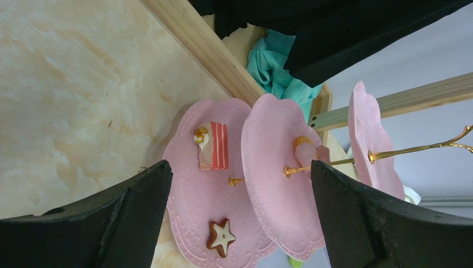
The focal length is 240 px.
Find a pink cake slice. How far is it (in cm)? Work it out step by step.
Position in the image: (214, 145)
Edges: (212, 121), (213, 169)
Span in the image = sqrt((213 - 212)^2 + (169 - 121)^2) = 48 px
Physical span: about 6.5 cm
Distance = focal length * physical span / span in the image = 240 * 6.5 / 48 = 32.5 cm
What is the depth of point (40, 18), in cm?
23.8
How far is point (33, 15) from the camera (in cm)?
23.4
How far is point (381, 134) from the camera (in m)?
0.282
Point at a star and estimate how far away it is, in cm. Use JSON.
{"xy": [222, 237], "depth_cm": 32.3}
